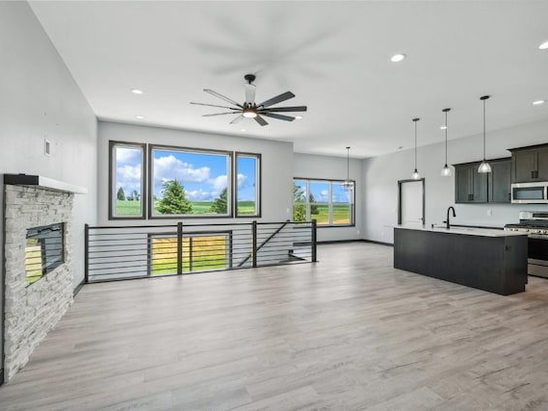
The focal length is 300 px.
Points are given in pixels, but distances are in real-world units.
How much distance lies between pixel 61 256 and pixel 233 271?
298cm

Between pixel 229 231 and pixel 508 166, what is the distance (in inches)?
258

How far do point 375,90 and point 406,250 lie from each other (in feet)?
10.9

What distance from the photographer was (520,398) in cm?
204

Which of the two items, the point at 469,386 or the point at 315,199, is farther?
the point at 315,199

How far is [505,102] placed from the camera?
499cm

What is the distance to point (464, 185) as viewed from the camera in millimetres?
7227

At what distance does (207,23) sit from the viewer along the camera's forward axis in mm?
2983

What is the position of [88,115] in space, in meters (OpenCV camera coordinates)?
(-3.30, -1.59, 5.32)

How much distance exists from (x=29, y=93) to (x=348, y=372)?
149 inches

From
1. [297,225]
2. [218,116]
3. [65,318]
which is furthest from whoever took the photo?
[297,225]

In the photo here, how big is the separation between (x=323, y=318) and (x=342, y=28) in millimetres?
3190

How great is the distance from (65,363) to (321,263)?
521 centimetres

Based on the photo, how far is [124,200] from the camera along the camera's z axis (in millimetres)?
6806

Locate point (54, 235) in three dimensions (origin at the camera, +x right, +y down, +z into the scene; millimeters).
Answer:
(-2514, 342, 3437)

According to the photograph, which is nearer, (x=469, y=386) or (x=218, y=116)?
(x=469, y=386)

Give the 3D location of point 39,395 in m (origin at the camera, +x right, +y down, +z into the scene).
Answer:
(-1.68, 1.36, 2.15)

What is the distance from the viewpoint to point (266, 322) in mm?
3387

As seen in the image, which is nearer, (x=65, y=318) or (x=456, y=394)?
(x=456, y=394)

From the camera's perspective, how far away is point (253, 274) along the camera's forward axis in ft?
18.8

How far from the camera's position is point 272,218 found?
821 centimetres

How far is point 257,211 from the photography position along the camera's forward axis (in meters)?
8.05

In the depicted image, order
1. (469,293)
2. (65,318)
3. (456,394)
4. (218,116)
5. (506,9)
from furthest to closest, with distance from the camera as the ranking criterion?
(218,116)
(469,293)
(65,318)
(506,9)
(456,394)
